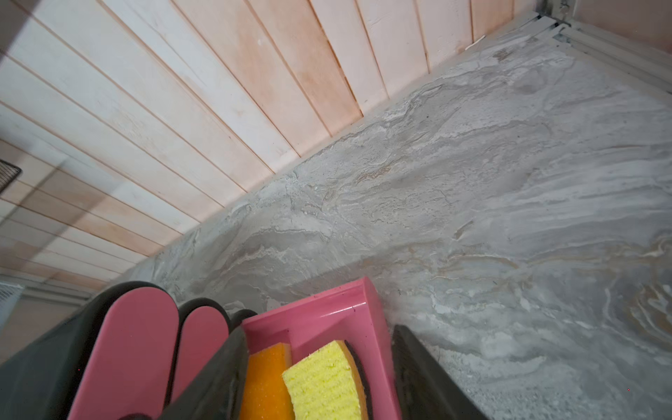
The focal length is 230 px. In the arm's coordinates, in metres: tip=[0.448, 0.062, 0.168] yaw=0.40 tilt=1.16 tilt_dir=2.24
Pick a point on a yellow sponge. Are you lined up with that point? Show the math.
Yellow sponge: at (323, 381)
Going straight down, the gripper lands at: (417, 365)
Offset right in the picture: about -0.073 m
Offset up in the picture: about -0.011 m
Picture right, in the arm's axes = (cos(yaw), sin(yaw)) = (cos(0.40), sin(0.40)) = (0.921, 0.389)
Picture up, in the arm's axes = (-sin(yaw), cos(yaw)) = (-0.389, 0.921)
Move = offset right * picture right + offset up * picture up = -0.073 * (0.921, 0.389) + (-0.011) * (-0.389, 0.921) = (-0.063, -0.039) m
New position = tip + move = (0.448, 0.062) + (-0.063, -0.039) = (0.385, 0.023) m
Length of the move = sqrt((-0.063)^2 + (-0.039)^2) = 0.074 m
Lined up (within 0.02 m)? 0.074 >= 0.02, so no
